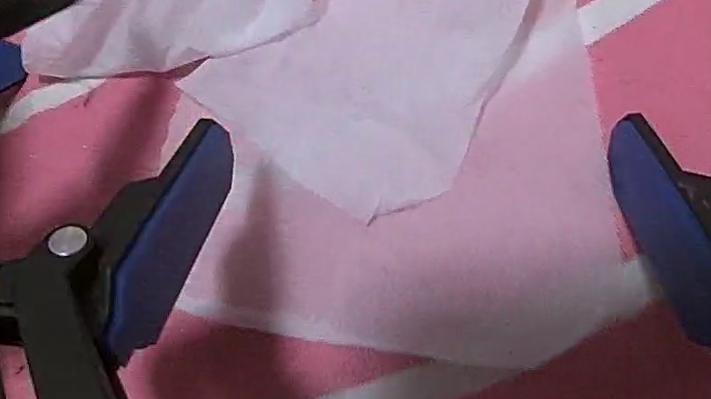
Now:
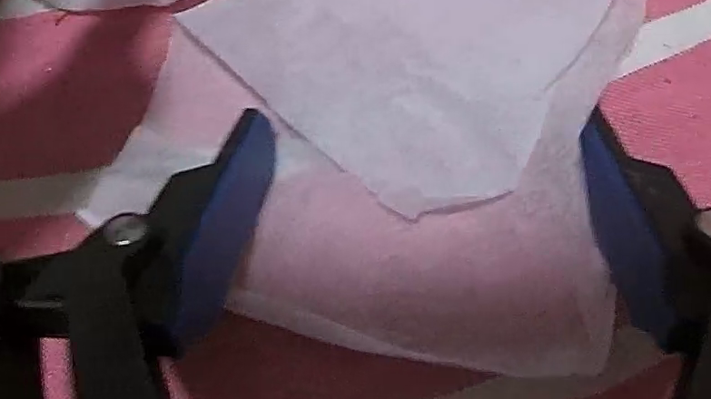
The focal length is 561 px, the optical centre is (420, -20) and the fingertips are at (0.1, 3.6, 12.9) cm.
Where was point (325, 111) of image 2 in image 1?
[290, 140]
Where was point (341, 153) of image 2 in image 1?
[304, 173]
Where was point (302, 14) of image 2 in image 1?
[271, 61]
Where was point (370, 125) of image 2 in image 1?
[326, 147]
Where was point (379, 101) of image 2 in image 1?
[332, 125]
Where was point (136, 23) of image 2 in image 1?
[147, 92]
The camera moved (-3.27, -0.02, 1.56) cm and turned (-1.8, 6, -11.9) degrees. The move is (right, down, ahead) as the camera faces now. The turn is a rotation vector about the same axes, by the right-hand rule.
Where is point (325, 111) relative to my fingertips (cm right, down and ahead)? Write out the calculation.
Same point in image 1: (290, 140)
Lens distortion: small
Without the rotation = (290, 140) rotated by (1.8, -6, 11.9) degrees = (198, 89)
Shift in x = 198 - 325 = -127 px
Pixels from centre = 198 - 420 = -222 px
Depth = (focal length * move right - pixels from centre * move ahead) / shift = (561 * (-3.27) - (-222) * 1.56) / (-127) = (-1834.47 - (-346.32)) / (-127) = -1488.15 / (-127) = 11.7 cm
Right of the camera = (x - centre x) * depth / focal length = (325 - 420) * 11.7 / 561 = -2.0 cm
Down from the camera = (y - centre y) * depth / focal length = (111 - (-20)) * 11.7 / 561 = 2.7 cm
Offset = (right, down, depth) - fingertips = (-2.0, 2.7, 11.7) - (0.1, 3.6, 12.9) = (-2.1, -0.9, -1.2) cm
Is that point where the fingertips would close? maybe
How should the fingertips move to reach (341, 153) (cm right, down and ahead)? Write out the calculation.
Same point in image 1: (304, 173)
Lens distortion: small
Without the rotation = (304, 173) rotated by (1.8, -6, 11.9) degrees = (206, 125)
Shift in x = 206 - 341 = -135 px
Pixels from centre = 206 - 420 = -214 px
Depth = (focal length * move right - pixels from centre * move ahead) / shift = (561 * (-3.27) - (-214) * 1.56) / (-135) = (-1834.47 - (-333.84)) / (-135) = -1500.63 / (-135) = 11.1 cm
Right of the camera: about -1.6 cm
Down from the camera: about 3.6 cm
Offset = (right, down, depth) - fingertips = (-1.6, 3.6, 11.1) - (0.1, 3.6, 12.9) = (-1.7, 0.0, -1.8) cm
Is that point where the fingertips would close? yes
